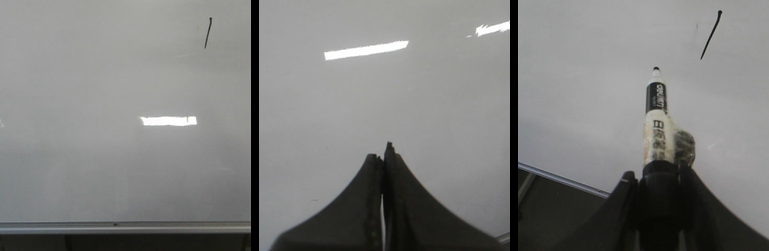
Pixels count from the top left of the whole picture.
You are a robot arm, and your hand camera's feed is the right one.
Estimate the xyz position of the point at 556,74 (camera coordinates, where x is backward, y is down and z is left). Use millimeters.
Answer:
(-416, -82, 138)

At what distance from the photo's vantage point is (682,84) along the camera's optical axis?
339 millimetres

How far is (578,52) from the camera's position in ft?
1.243

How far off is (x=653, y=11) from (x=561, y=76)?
185mm

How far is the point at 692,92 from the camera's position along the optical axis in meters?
0.340

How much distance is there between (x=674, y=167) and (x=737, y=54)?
0.726ft

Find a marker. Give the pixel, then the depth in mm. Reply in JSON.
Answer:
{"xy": [658, 117], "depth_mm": 149}

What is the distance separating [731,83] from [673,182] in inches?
9.69

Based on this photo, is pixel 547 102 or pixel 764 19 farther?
pixel 547 102

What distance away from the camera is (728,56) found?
0.981 feet

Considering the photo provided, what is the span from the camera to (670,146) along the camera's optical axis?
0.448 ft

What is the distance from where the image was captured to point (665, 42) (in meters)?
0.321

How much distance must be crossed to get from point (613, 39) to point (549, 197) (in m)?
1.121

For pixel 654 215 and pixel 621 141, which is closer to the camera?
pixel 654 215

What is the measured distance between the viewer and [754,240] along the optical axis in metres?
0.064

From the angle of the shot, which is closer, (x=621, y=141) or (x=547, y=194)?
(x=621, y=141)

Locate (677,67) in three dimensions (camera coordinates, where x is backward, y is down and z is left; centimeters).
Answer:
(-33.1, -7.6, -4.4)

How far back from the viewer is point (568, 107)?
44.1cm
